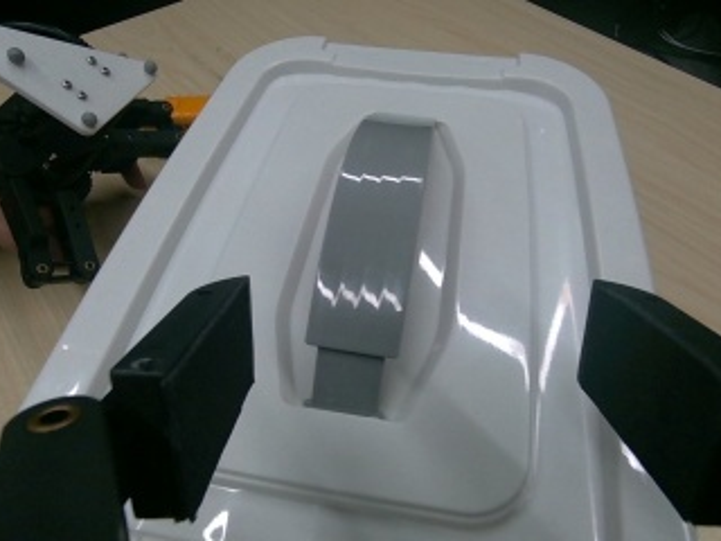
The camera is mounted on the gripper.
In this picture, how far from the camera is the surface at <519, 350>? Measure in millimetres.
143mm.
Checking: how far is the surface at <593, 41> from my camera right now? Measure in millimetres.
482mm.
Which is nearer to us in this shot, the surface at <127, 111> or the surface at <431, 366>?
The surface at <431, 366>.
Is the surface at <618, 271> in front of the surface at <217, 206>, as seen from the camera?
Yes.
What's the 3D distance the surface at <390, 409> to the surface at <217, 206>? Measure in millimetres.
99mm.
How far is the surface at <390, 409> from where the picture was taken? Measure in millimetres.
132mm.
